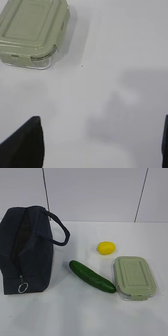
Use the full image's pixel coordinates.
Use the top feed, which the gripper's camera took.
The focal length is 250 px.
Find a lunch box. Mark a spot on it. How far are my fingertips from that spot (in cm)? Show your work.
Where the fingertips would meet: pixel (102, 132), depth: about 12.1 cm
Lunch box: pixel (31, 28), depth: about 38.0 cm
Forward = object depth - fingertip depth = 38.0 - 12.1 = 25.9 cm
Right of the fingertips: about -10.9 cm
Down from the fingertips: about -10.4 cm
Straight-line distance = sqrt(forward^2 + right^2 + down^2) = sqrt(25.9^2 + (-10.9)^2 + (-10.4)^2) = 30.0 cm
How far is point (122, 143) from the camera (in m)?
0.339
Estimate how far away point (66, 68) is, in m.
0.408
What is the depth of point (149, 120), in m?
0.360
